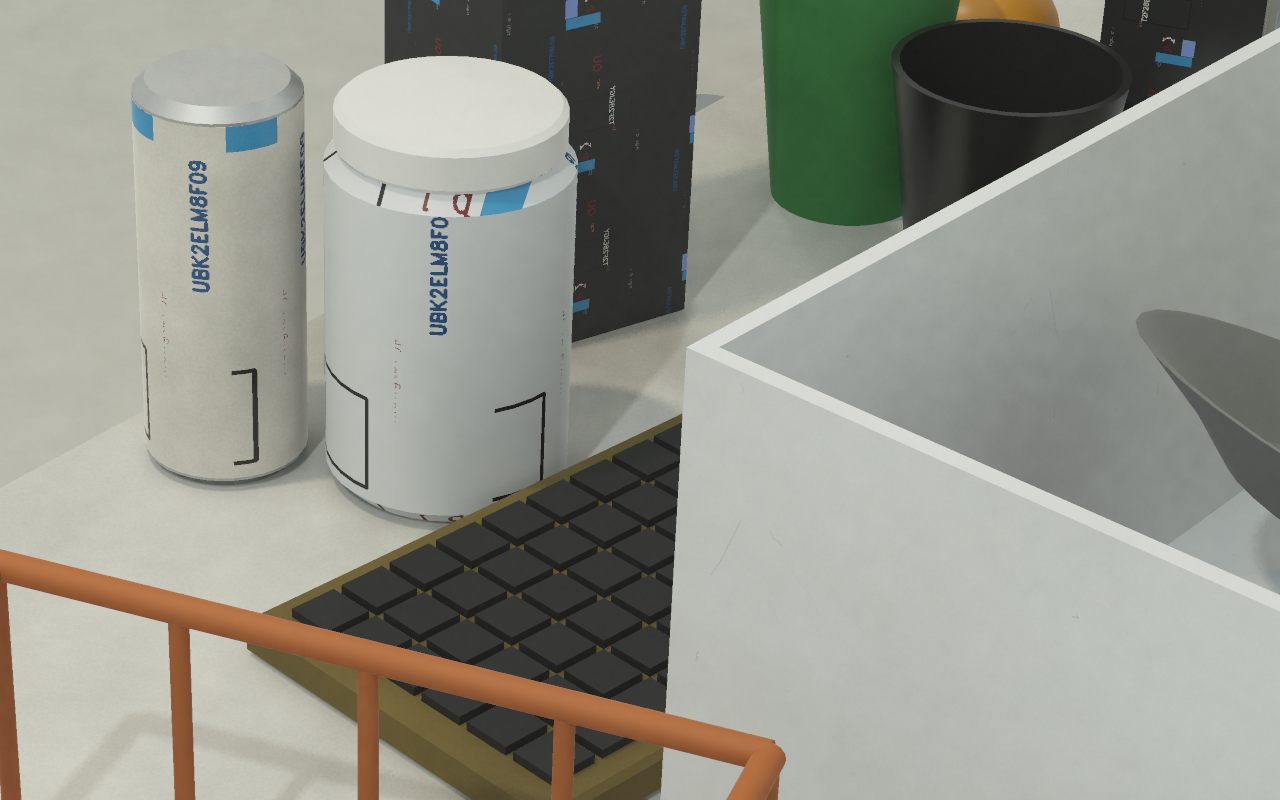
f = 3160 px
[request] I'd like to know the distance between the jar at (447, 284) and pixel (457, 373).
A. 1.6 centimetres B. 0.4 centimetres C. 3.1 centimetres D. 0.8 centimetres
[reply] C.
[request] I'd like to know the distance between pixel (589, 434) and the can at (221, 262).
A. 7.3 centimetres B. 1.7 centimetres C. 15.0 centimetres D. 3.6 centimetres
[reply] C.
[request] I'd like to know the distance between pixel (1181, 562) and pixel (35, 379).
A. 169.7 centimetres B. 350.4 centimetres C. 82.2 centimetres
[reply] A.
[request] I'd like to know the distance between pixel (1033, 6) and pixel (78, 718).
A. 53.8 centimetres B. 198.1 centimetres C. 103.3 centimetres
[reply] A.
